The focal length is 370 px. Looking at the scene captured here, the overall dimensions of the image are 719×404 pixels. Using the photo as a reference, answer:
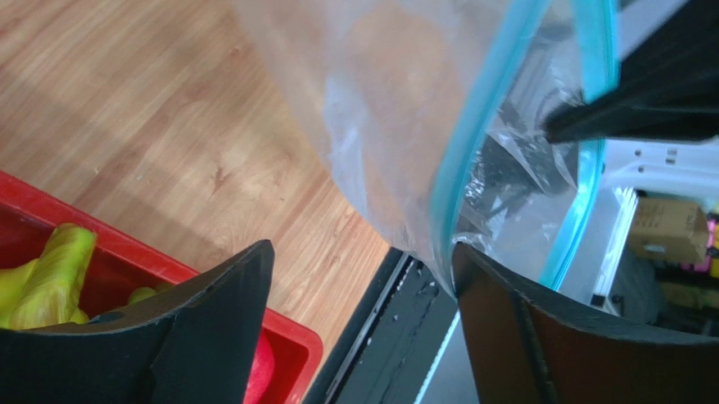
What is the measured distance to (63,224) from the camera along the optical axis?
18.0 cm

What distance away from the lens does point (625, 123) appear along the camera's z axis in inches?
7.07

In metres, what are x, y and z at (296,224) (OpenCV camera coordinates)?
(-0.068, 0.019, 0.363)

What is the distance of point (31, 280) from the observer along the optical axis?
0.527 ft

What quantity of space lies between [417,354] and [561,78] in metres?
0.384

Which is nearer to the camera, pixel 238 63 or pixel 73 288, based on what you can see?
pixel 73 288

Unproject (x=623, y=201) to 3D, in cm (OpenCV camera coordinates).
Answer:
(61.8, -1.0, 86.1)

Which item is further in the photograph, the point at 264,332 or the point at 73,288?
the point at 264,332

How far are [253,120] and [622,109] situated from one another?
0.910 ft

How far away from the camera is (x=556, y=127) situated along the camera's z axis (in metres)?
0.186

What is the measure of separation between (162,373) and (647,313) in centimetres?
422.2

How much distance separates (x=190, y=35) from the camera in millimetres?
297

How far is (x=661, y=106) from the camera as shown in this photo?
0.166m

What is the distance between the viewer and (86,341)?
50 millimetres

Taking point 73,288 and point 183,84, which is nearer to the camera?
point 73,288

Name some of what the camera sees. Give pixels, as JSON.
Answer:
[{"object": "bag", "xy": [396, 101]}]

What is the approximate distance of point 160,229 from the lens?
0.290 meters

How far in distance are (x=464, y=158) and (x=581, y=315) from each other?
2.82 inches
